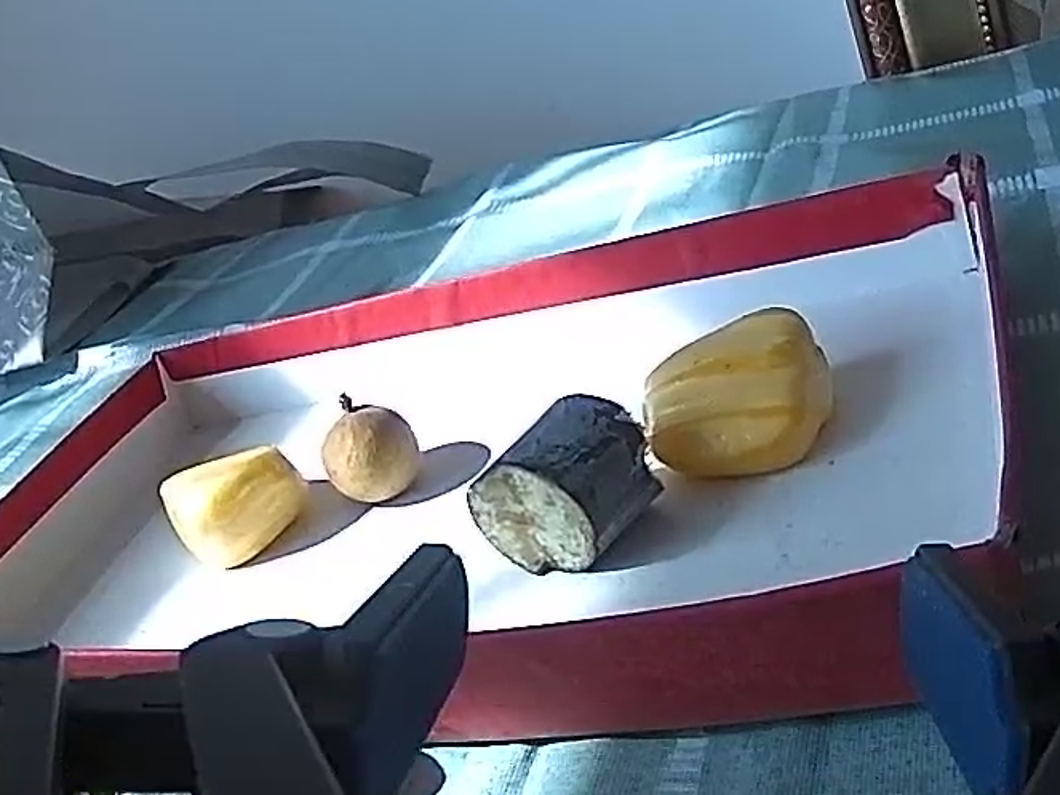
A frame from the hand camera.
(1) In terms of the image's left and right, which way does the small round brown fruit located at x=371, y=451 go to reach the red tray located at x=635, y=683?
A: right
B: left
Solution: A
(2) For moving the red tray located at x=635, y=683 to the small round brown fruit located at x=371, y=451, state the direction in the image: up or down.
A: up
B: down
Solution: A
(3) Is the dark cut stub thinner than 2 centimeters across?
A: Yes
B: No
Solution: B
(4) In relation to the small round brown fruit located at x=371, y=451, is the yellow ribbed fruit located at x=742, y=391 right or left in the image?
A: right
B: left
Solution: A
(5) Looking through the camera, how would the dark cut stub located at x=563, y=503 have to move, left/right, up/down and forward/back, to end up at the small round brown fruit located at x=371, y=451?
A: right by 6 centimeters; up by 0 centimeters; forward by 6 centimeters
B: left by 6 centimeters; up by 0 centimeters; forward by 6 centimeters
Solution: B
(6) Down or up in the picture: which way must the red tray located at x=635, y=683 go to end up at the yellow ribbed fruit located at x=742, y=391?
A: down
B: up
Solution: B
